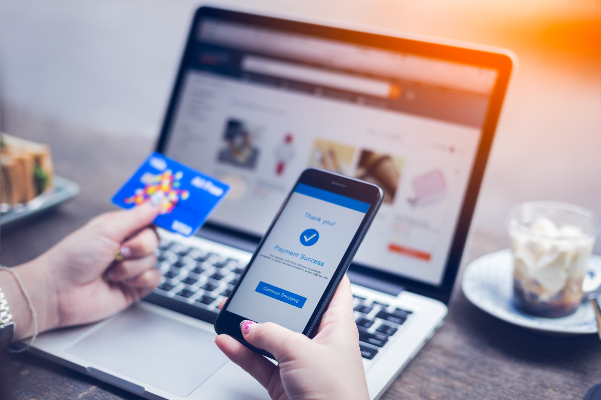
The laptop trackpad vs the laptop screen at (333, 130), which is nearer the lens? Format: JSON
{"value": "laptop trackpad"}
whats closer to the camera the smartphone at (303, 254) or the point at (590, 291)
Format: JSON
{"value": "smartphone at (303, 254)"}
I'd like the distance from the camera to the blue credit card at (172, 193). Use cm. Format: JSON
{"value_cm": 47.7}
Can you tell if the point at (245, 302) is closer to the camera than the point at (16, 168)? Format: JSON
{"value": true}
